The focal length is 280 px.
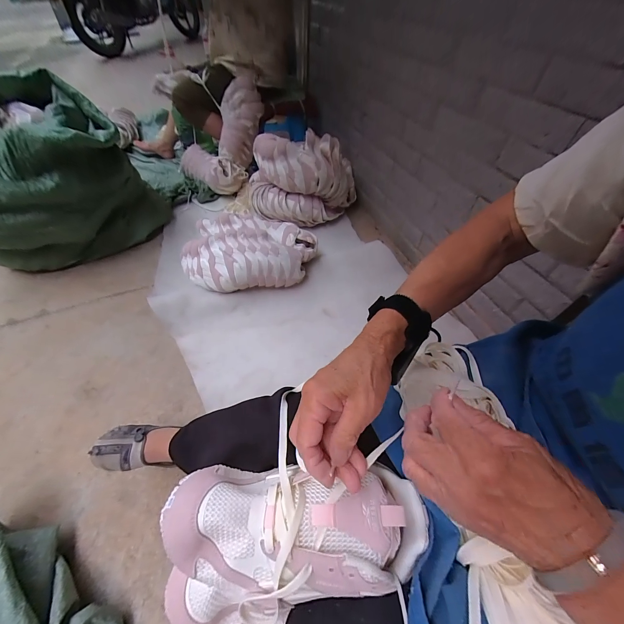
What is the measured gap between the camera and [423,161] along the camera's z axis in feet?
2.810

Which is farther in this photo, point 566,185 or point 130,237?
point 130,237

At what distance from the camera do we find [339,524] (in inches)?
9.39

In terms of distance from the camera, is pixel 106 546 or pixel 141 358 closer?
pixel 106 546

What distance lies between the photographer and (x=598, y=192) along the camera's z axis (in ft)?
0.704

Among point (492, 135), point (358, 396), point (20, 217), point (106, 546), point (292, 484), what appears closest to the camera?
point (358, 396)

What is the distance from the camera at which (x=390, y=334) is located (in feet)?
0.825

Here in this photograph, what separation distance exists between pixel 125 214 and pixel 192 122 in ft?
2.229

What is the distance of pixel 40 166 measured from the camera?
0.815 meters

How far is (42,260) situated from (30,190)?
326 millimetres

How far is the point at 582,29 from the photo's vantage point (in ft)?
1.499

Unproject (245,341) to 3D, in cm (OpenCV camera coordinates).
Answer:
(-19.6, 8.7, 82.7)

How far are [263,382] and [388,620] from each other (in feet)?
1.817

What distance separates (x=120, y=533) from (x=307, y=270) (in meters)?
0.830

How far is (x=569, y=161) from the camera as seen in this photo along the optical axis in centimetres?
23.5

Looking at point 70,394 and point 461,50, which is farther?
point 70,394

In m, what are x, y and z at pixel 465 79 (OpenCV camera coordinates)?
(0.406, -0.611, 0.735)

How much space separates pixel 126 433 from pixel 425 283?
2.055ft

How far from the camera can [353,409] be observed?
9.05 inches

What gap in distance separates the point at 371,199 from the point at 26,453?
136.6 centimetres

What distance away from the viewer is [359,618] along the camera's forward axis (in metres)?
0.224

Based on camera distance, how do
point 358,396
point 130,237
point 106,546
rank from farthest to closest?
point 130,237, point 106,546, point 358,396

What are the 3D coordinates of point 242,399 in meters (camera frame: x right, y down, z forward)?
(-0.180, 0.224, 0.717)
